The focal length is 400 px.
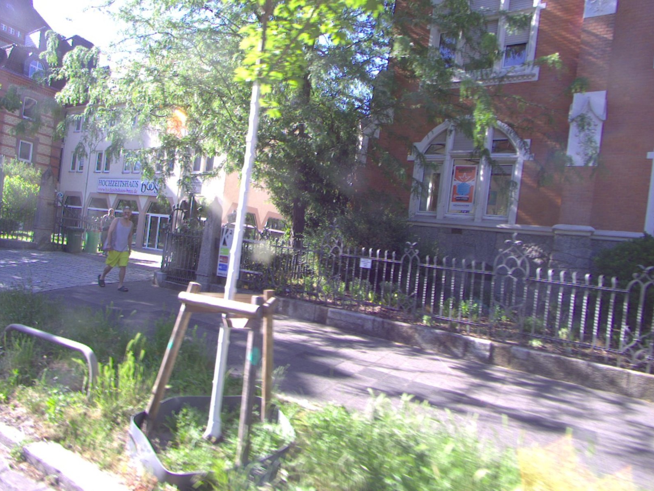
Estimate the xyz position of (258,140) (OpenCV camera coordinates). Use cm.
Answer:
(-50, -73, 293)

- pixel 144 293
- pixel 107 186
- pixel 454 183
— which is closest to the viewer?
pixel 144 293

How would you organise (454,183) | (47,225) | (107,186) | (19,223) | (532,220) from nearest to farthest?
(532,220), (454,183), (47,225), (19,223), (107,186)

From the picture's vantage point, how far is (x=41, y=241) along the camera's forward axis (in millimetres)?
14192

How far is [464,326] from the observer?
7.15 metres

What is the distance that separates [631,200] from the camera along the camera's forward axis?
33.2 ft

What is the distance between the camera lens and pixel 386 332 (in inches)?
261

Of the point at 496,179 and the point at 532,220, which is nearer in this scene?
the point at 496,179

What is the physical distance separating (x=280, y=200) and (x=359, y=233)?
5939 millimetres

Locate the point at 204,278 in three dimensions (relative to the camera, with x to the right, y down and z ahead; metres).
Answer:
(-2.66, 0.68, 8.58)

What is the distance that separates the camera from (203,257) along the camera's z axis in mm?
8620

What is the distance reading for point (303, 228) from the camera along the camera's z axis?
13.1 m

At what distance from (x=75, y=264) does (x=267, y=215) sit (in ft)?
52.4

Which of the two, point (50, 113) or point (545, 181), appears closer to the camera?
point (545, 181)

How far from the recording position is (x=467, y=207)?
12.1 meters

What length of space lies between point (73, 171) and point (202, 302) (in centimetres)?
3001

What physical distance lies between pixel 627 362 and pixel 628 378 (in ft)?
2.49

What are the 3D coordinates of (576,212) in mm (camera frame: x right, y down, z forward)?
(6050, -774, 10077)

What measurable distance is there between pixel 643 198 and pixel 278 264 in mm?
8873

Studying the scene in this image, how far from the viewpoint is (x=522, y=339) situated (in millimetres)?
5913

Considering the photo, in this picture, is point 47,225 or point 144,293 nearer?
point 144,293

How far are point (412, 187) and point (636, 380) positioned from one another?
661cm

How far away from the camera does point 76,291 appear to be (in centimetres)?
795
